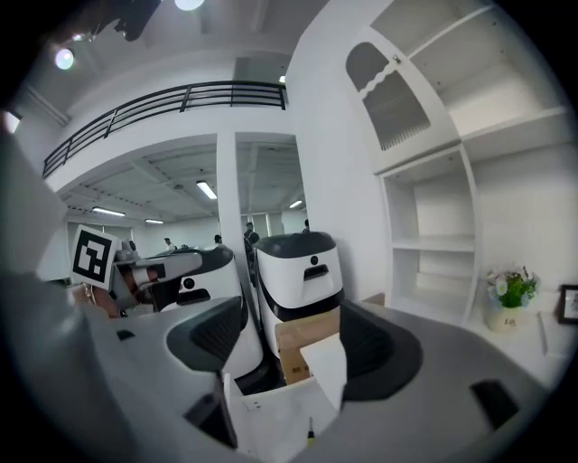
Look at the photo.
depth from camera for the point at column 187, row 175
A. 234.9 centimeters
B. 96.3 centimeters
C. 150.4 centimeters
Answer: A.
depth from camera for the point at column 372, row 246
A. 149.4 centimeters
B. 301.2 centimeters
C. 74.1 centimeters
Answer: C.
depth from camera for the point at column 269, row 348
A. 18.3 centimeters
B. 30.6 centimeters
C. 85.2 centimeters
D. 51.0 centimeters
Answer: C.
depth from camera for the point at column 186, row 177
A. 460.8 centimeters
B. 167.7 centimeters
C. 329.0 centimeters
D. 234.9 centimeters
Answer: D.
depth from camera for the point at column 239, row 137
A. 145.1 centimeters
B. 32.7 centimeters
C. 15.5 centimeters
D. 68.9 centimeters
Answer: A.
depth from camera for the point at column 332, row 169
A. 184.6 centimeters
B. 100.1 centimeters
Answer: B.
